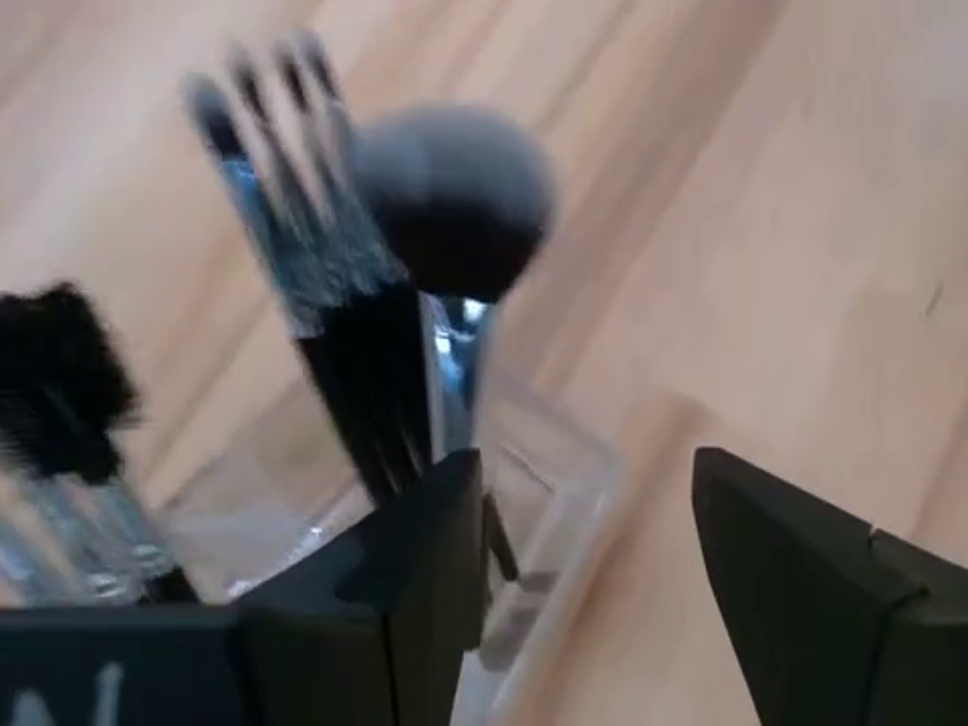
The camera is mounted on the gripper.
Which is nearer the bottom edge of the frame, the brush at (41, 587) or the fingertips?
The brush at (41, 587) is nearer the bottom of the frame than the fingertips.
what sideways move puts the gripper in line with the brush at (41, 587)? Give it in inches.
It's 5.6 inches left.
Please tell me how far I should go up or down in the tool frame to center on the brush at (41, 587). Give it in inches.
Shift 2.3 inches down to line up.
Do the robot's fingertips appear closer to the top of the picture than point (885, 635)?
Yes.
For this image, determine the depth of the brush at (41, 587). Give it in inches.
Approximately 6.8 inches.
